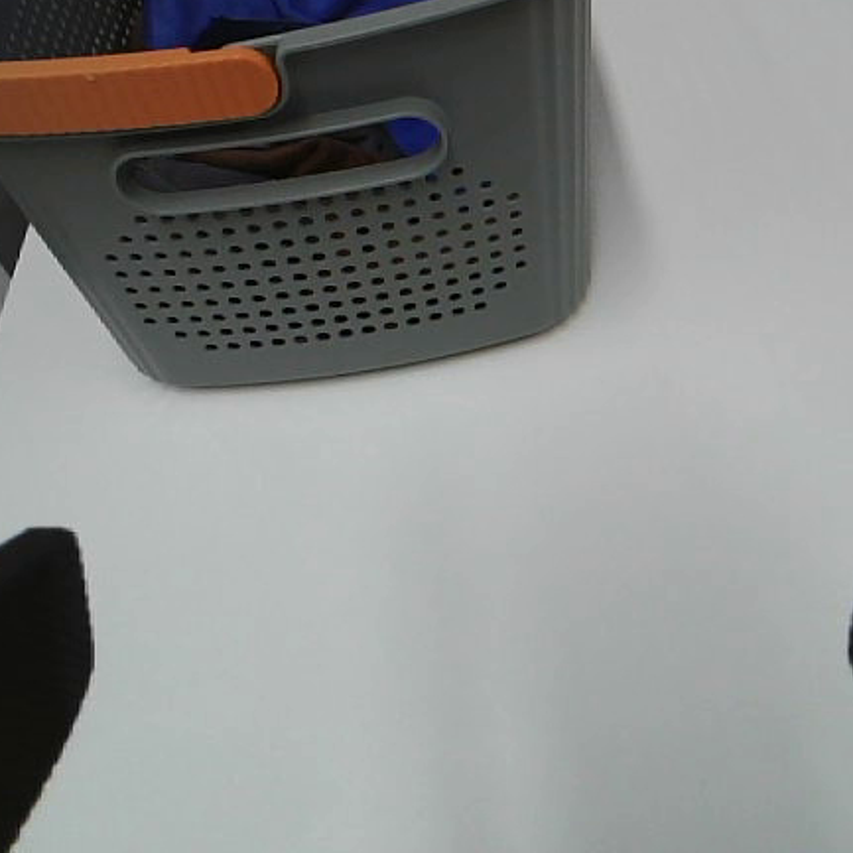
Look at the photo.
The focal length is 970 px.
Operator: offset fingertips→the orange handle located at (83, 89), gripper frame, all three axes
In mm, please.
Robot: 121 to the left / 35 up / 222 forward
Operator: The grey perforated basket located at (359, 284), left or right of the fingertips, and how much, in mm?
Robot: 43 to the left
